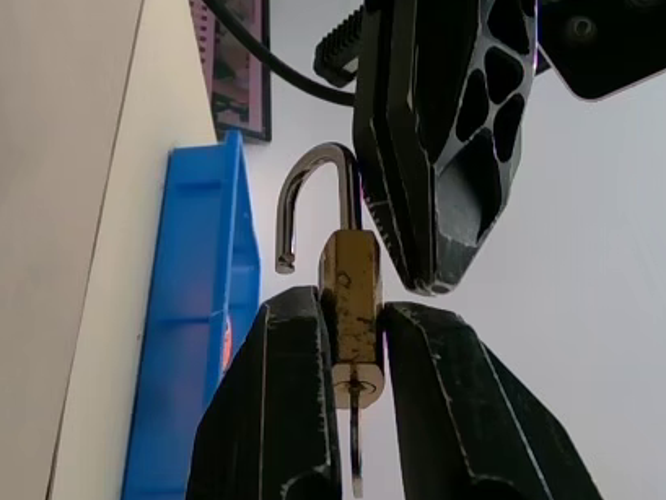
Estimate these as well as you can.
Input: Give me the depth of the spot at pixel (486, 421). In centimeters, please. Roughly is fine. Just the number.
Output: 7
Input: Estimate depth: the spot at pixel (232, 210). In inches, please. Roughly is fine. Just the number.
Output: 19
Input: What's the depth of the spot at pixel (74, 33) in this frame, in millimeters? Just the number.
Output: 310
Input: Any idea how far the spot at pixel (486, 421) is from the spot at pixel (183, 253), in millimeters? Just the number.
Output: 405
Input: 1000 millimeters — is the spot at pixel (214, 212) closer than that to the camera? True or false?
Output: True.
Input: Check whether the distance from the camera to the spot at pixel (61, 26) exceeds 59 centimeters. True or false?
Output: False.
